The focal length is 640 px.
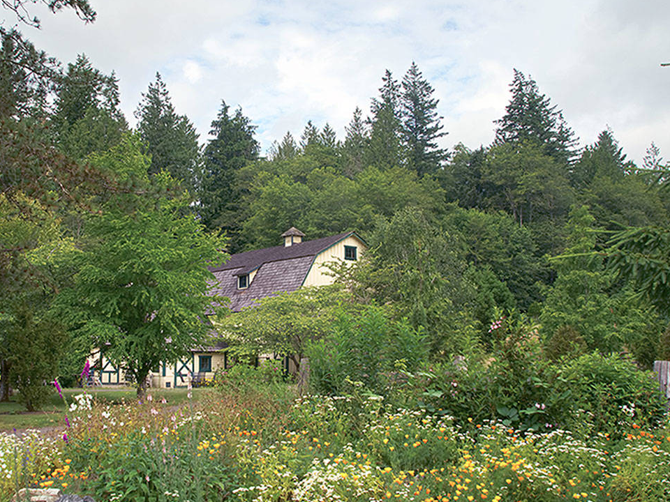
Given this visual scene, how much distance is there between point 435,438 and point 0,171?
713 centimetres

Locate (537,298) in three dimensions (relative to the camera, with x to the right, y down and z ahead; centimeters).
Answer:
(1424, 335, 4619)

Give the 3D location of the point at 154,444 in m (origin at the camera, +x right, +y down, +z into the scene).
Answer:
(-1.67, 1.80, 5.79)

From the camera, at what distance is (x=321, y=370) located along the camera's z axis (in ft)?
33.7

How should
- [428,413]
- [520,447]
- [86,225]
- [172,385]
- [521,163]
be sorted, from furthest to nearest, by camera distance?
[521,163], [172,385], [86,225], [428,413], [520,447]

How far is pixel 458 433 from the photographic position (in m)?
8.09

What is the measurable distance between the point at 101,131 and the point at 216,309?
2977 centimetres

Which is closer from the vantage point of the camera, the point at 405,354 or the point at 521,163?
the point at 405,354

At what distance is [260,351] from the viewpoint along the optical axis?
23.7m

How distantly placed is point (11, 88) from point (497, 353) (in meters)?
8.94

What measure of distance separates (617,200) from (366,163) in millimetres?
20685

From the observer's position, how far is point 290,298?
956 inches

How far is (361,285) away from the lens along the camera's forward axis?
90.4 feet

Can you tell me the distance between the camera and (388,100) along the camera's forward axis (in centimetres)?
6964

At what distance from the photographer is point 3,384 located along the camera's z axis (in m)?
20.7

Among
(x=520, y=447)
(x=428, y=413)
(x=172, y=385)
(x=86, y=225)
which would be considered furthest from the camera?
(x=172, y=385)

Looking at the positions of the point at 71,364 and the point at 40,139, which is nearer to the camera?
the point at 40,139

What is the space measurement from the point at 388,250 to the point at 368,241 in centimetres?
637

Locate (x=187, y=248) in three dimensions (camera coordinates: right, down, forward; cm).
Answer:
(-452, -8, 1923)

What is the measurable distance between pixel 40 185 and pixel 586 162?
62.8 meters

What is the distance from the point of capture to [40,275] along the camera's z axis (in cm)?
1102

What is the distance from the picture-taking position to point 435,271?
24.9 metres

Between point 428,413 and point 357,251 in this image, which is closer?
point 428,413
